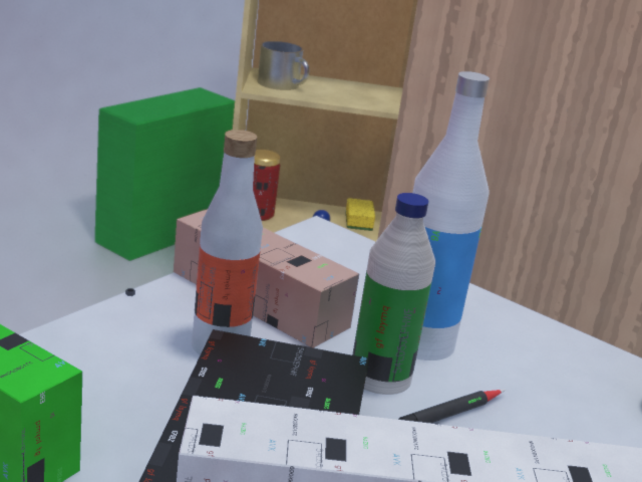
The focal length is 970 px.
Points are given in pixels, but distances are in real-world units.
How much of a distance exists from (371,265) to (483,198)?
0.451 ft

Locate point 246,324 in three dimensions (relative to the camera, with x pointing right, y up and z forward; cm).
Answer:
(-7.5, -8.4, 97.3)

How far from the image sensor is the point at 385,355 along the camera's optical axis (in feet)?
3.086

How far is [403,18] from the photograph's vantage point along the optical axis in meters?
2.402

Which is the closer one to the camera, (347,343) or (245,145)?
(245,145)

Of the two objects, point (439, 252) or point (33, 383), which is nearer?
point (33, 383)

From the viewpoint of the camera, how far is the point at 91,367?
93.7 centimetres

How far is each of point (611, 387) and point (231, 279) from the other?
0.423 metres

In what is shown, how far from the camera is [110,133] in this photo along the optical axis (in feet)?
7.859

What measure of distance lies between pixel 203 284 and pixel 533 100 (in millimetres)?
580

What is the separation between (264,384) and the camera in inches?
33.81

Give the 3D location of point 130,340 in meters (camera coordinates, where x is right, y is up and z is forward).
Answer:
(-0.195, -0.102, 0.989)

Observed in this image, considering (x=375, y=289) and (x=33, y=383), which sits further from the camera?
(x=375, y=289)

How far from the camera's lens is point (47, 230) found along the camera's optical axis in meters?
2.590

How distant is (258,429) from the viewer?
55.0 cm

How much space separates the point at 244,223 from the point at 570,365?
403 millimetres

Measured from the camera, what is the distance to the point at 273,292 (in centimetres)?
103.6

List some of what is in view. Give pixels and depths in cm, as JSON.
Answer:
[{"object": "marker", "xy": [452, 407], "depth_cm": 93.2}, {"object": "bottle", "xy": [453, 216], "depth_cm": 95.7}]
